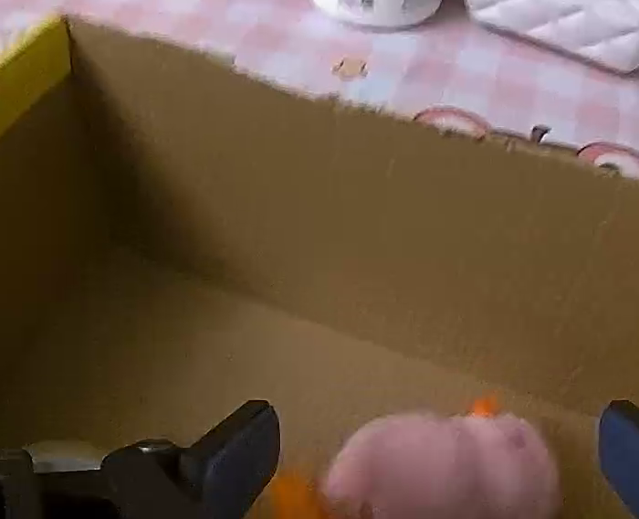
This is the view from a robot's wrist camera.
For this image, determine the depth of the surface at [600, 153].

13.9 in

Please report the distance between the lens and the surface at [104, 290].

11.3 in

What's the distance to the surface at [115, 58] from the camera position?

8.5 in

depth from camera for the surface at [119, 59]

8.5 in

